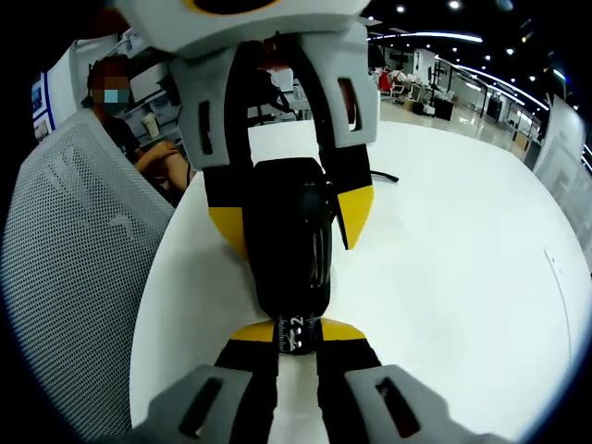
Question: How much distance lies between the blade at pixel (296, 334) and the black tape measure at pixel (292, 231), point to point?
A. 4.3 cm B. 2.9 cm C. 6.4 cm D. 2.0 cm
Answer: C

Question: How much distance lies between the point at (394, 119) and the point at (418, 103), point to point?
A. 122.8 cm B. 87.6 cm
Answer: A

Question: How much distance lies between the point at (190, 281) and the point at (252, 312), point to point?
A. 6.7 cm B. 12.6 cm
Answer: A

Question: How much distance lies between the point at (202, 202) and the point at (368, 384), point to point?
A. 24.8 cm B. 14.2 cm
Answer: A

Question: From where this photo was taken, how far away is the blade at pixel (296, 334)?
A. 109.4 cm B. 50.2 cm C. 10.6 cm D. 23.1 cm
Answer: C

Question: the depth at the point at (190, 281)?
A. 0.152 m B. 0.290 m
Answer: A

